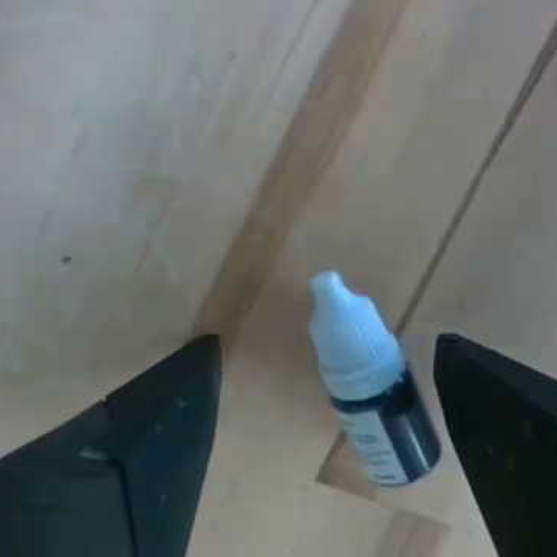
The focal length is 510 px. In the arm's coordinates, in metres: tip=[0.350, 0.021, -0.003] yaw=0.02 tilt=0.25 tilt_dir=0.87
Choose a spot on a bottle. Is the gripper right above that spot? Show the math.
Bottle: at (370, 384)
Where the gripper would land: (340, 363)
Error right in the image ≈ 0.004 m
Error up in the image ≈ -0.001 m
Image right, in the arm's axes = (cos(yaw), sin(yaw)) = (cos(0.02), sin(0.02)) = (1.000, 0.020)
Image up, in the arm's axes = (-sin(yaw), cos(yaw)) = (-0.020, 1.000)
Move = error right × image right + error up × image up = 0.004 × (1.000, 0.020) + (-0.001) × (-0.020, 1.000) = (0.004, -0.001) m
Target = tip + move = (0.350, 0.021) + (0.004, -0.001) = (0.354, 0.020) m
Length of the move = √(0.004² + (-0.001)²) = 0.004 m
Lined up (within 0.02 m)? 0.004 < 0.02, so yes
